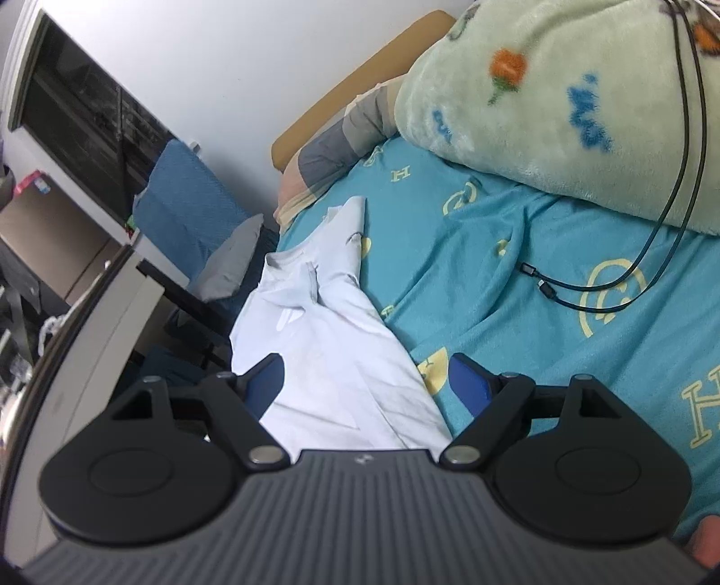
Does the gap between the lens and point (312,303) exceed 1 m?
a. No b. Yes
a.
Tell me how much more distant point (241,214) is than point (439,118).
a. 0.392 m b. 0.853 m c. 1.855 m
b.
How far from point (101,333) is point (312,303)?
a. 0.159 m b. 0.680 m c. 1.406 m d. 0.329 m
b.
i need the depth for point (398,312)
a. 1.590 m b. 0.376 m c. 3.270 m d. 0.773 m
b.
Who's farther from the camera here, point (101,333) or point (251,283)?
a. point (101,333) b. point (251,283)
b.
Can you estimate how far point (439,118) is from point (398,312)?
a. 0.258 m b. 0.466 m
a.
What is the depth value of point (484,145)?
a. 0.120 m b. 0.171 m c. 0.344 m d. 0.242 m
c.
